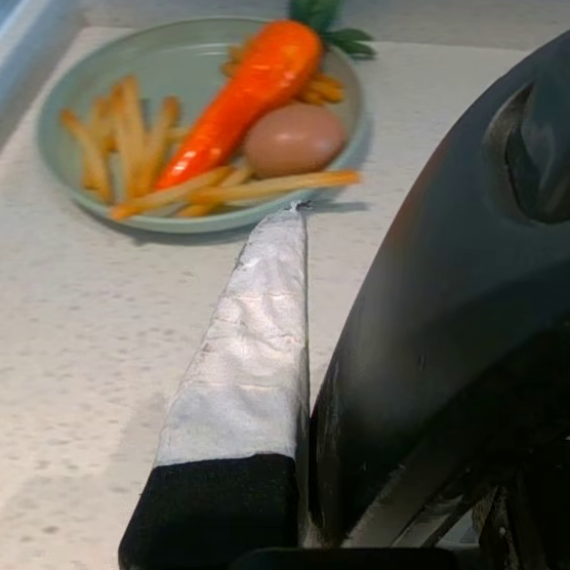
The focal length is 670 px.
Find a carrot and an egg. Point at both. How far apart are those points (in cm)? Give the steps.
Carrot: at (281, 53), depth ≈ 40.2 cm
Egg: at (295, 140), depth ≈ 36.7 cm
Offset in the image plane ≈ 6.1 cm
Depth offset = 40.2 - 36.7 = 3.5 cm
Straight-line distance = √(offset in the image plane² + depth offset²) = √(6.1² + 3.5²) = 7.0 cm
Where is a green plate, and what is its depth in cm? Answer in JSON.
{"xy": [172, 53], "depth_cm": 46.5}
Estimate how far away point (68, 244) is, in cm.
37.0
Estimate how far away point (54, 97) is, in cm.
42.0
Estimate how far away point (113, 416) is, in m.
0.302
